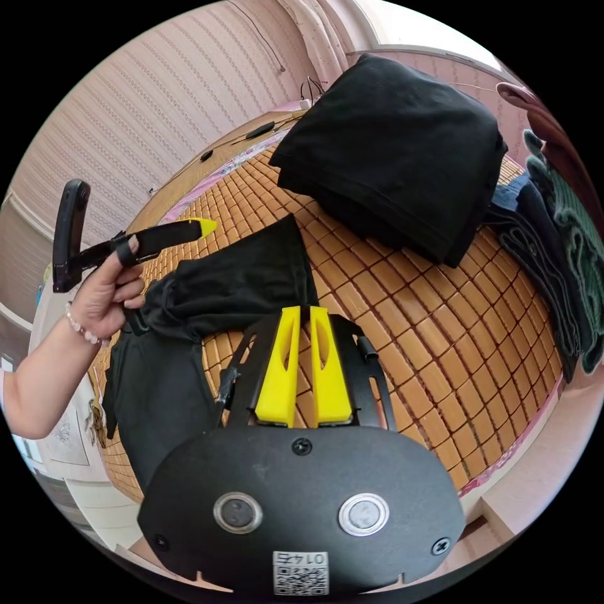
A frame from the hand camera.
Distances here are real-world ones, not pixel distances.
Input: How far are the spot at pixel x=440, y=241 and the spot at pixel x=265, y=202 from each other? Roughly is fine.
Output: 33 cm
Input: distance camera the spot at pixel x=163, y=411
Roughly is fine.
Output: 24 cm
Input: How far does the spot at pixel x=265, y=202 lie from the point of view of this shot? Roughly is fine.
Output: 33 cm
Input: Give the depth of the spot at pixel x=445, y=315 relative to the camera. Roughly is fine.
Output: 16 cm
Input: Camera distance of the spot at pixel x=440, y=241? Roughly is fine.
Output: 13 cm
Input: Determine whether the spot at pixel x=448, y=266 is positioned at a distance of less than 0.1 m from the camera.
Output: nope
